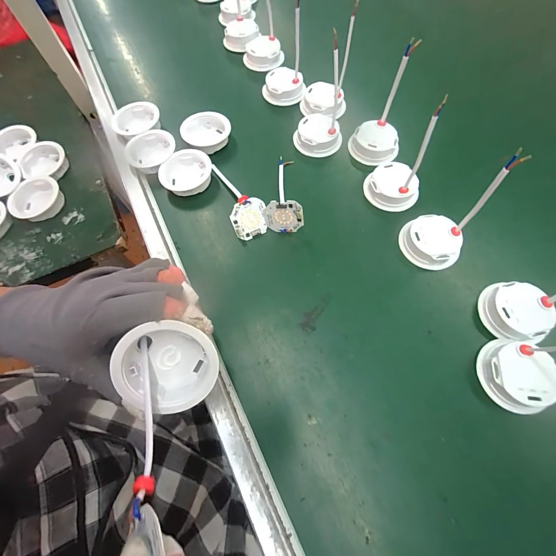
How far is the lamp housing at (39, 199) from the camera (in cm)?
43.6
